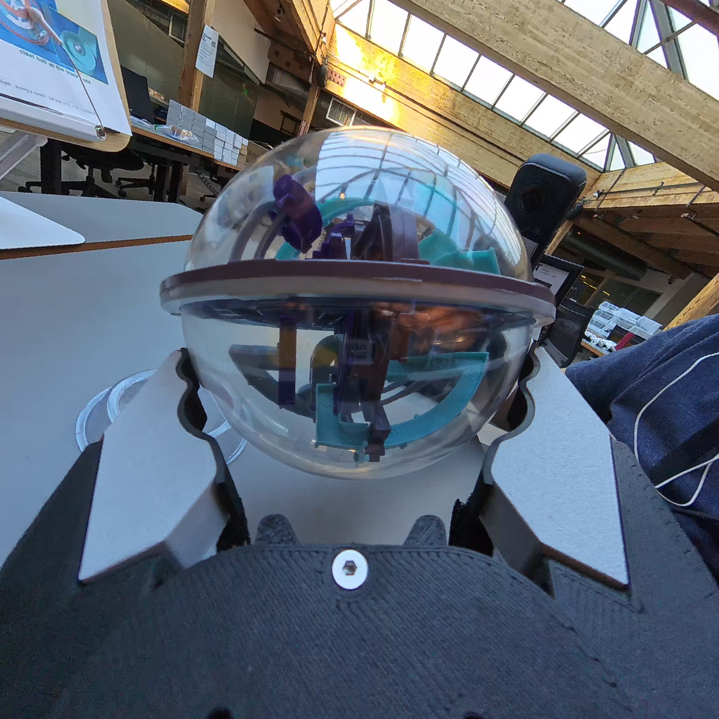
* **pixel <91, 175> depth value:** 92.0 in.
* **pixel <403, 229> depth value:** 3.7 in.
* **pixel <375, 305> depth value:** 3.1 in.
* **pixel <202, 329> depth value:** 3.8 in.
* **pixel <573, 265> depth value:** 33.2 in.
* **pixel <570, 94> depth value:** 134.9 in.
